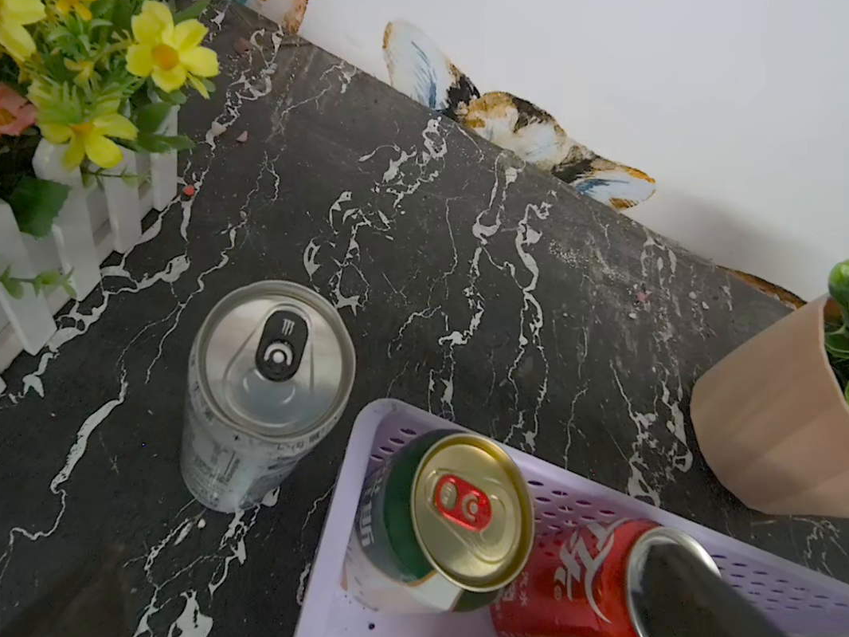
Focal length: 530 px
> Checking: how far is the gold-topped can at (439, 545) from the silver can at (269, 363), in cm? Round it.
Around 9 cm, point to point.
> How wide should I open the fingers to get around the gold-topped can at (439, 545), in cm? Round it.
7 cm
